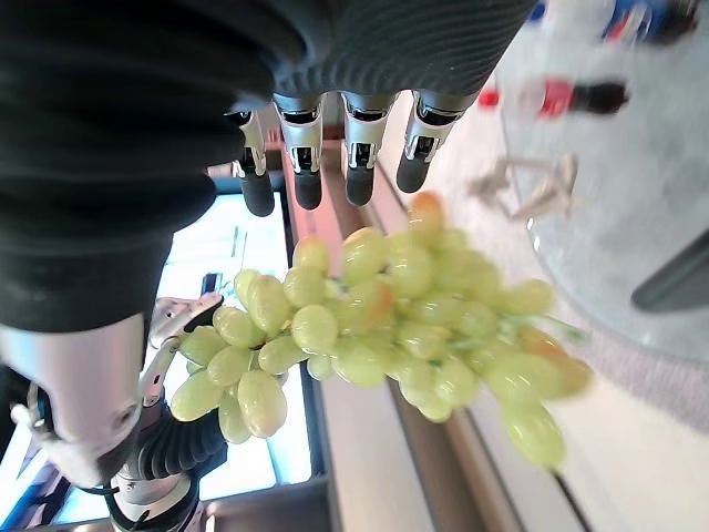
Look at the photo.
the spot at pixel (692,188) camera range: 46.5 cm
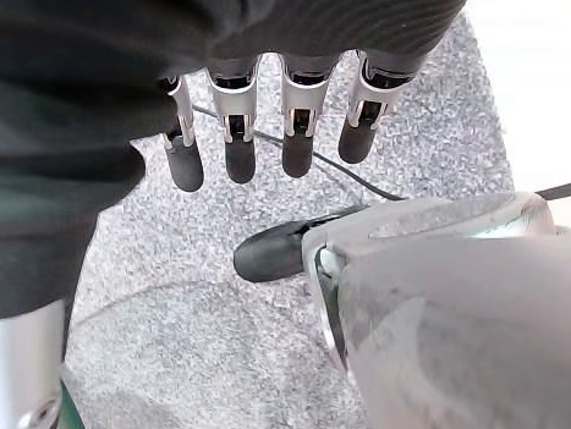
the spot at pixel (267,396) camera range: 53.7 cm
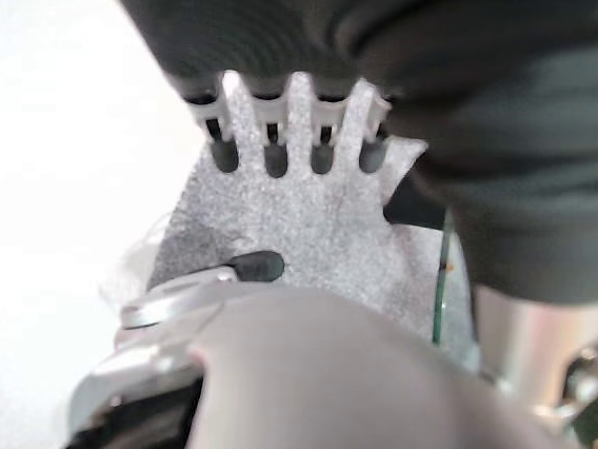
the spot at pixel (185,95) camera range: 8.6 cm
